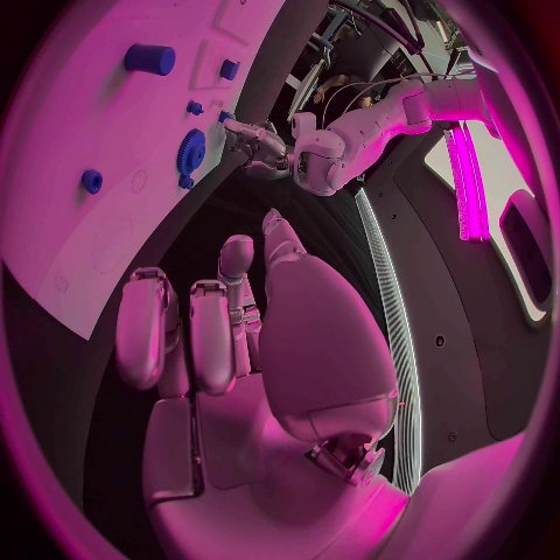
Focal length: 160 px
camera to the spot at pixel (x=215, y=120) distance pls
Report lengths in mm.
211 mm
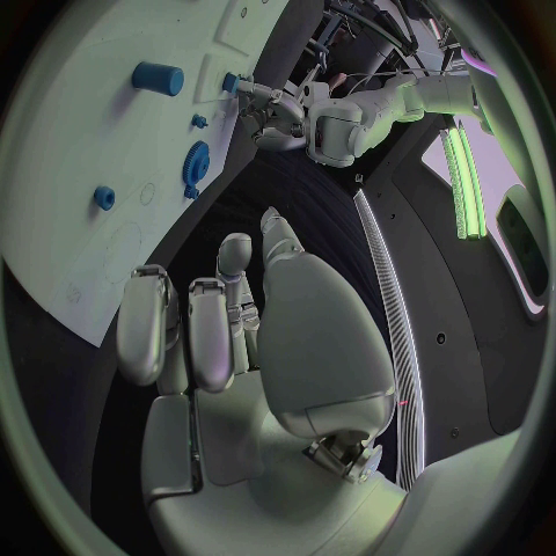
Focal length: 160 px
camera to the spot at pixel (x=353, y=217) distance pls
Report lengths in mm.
2056 mm
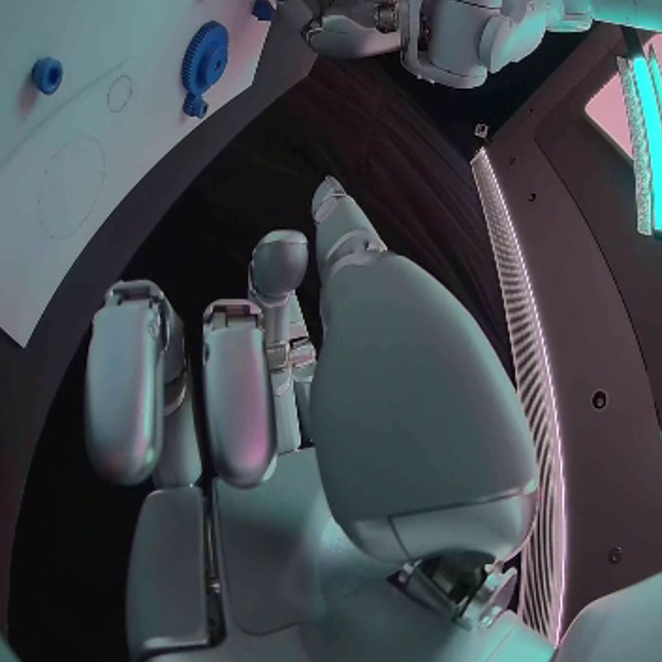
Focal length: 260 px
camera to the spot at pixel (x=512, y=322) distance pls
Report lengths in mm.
1430 mm
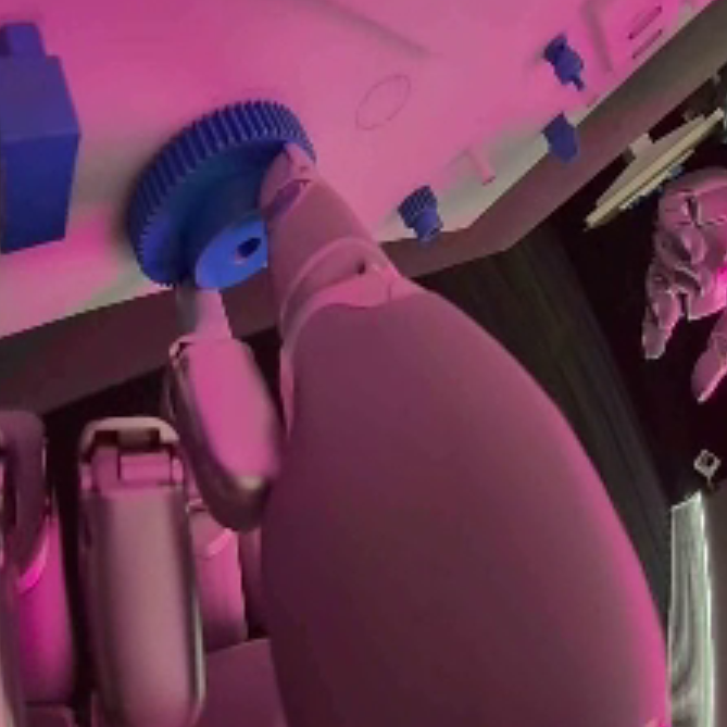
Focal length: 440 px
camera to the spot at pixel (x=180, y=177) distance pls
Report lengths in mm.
100 mm
